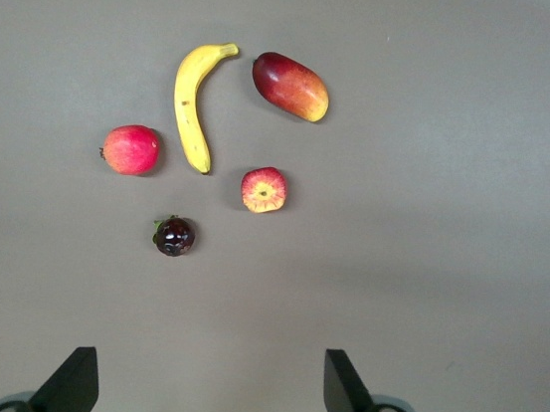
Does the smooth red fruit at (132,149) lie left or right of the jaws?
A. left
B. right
A
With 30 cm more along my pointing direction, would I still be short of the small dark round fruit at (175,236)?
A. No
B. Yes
B
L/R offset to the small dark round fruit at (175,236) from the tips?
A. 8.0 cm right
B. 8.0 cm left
B
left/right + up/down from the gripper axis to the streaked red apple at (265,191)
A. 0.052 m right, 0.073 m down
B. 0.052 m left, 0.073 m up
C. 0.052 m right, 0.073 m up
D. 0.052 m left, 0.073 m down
C
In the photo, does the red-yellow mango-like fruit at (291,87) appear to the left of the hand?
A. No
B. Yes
A
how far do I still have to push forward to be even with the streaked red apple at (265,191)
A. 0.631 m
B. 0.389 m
B
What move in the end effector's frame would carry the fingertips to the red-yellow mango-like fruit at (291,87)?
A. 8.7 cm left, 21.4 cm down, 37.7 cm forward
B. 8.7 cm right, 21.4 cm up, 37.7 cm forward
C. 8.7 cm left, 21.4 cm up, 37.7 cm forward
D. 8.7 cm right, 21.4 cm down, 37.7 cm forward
B
